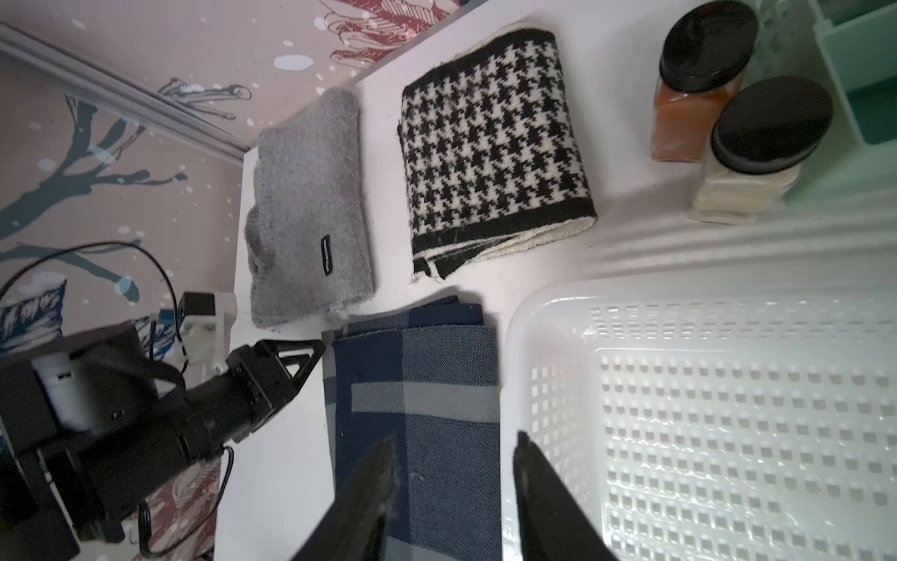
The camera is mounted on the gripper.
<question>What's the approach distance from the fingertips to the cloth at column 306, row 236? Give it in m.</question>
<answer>~0.348 m</answer>
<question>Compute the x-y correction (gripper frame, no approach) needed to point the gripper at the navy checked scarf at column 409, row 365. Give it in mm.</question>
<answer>left 46 mm, down 147 mm</answer>
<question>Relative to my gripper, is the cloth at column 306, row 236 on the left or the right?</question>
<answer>left</answer>
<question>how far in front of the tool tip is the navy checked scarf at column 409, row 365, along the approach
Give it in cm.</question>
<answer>~20.8 cm</answer>
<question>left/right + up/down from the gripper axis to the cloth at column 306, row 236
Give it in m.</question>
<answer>left 0.200 m, down 0.058 m</answer>
